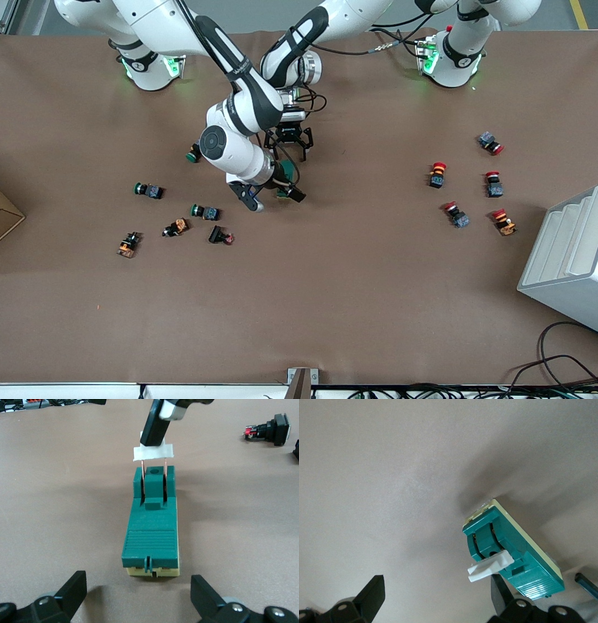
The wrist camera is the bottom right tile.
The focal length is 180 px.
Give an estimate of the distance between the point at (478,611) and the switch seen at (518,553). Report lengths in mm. 174
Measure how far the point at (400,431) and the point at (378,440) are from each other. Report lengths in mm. 29
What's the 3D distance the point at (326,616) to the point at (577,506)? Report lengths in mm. 215
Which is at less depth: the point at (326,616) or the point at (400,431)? point at (326,616)
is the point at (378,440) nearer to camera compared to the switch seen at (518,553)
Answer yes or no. no
